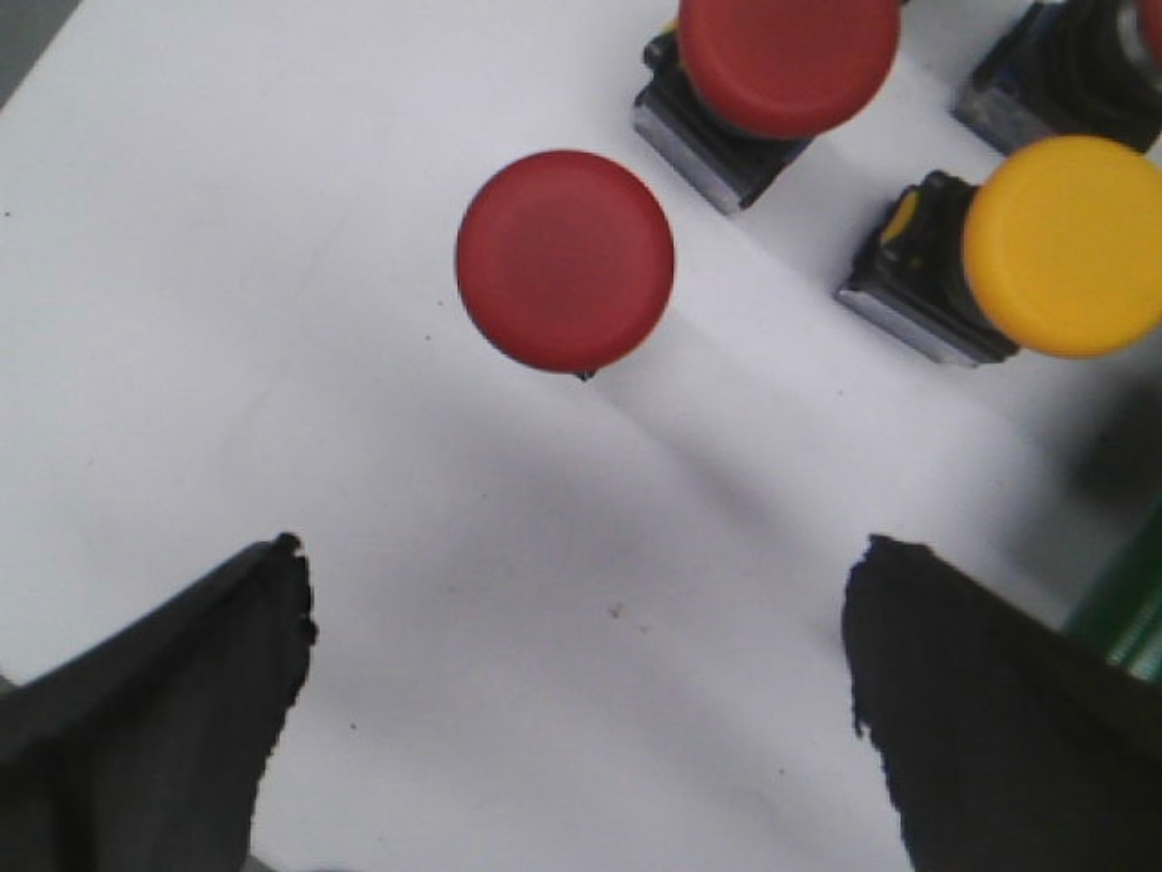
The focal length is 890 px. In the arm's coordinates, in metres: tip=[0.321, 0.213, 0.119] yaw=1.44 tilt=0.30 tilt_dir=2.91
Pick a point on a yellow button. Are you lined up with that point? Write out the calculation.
Yellow button: pixel (1063, 227)
Going straight down, the gripper lands at: (555, 496)
Offset right in the picture ≈ 0.083 m
Offset up in the picture ≈ 0.063 m
Picture right, in the arm's axes = (cos(yaw), sin(yaw)) = (cos(1.44), sin(1.44)) = (0.130, 0.991)
Picture up, in the arm's axes = (-sin(yaw), cos(yaw)) = (-0.991, 0.130)
Move = offset right * picture right + offset up * picture up = 0.083 * (0.130, 0.991) + 0.063 * (-0.991, 0.130) = (-0.052, 0.090) m
Goal = tip + move = (0.321, 0.213) + (-0.052, 0.090) = (0.269, 0.303) m
Distance to move = sqrt((-0.052)^2 + 0.090^2) = 0.104 m
Lined up (within 0.02 m)? 0.104 >= 0.02, so no
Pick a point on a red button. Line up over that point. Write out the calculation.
Red button: pixel (567, 244)
Going straight down, the gripper lands at: (555, 496)
Offset right in the picture ≈ -0.002 m
Offset up in the picture ≈ 0.057 m
Picture right, in the arm's axes = (cos(yaw), sin(yaw)) = (cos(1.44), sin(1.44)) = (0.130, 0.991)
Picture up, in the arm's axes = (-sin(yaw), cos(yaw)) = (-0.991, 0.130)
Move = offset right * picture right + offset up * picture up = -0.002 * (0.130, 0.991) + 0.057 * (-0.991, 0.130) = (-0.057, 0.005) m
Goal = tip + move = (0.321, 0.213) + (-0.057, 0.005) = (0.264, 0.218) m
Distance to move = sqrt((-0.057)^2 + 0.005^2) = 0.057 m
Lined up to begin with (within 0.02 m)? 0.057 >= 0.02, so no
